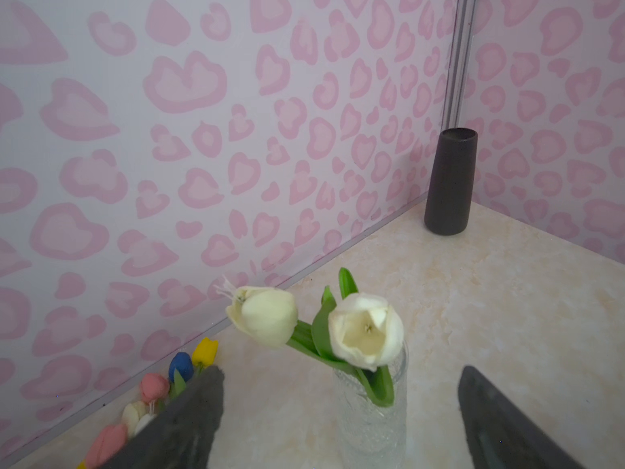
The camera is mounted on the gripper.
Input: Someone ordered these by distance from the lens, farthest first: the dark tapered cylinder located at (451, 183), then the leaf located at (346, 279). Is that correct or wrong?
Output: correct
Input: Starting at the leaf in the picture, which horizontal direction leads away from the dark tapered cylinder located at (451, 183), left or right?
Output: left
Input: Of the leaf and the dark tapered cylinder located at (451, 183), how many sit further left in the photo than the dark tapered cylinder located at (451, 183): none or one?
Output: one
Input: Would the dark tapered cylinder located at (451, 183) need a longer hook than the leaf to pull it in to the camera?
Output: yes
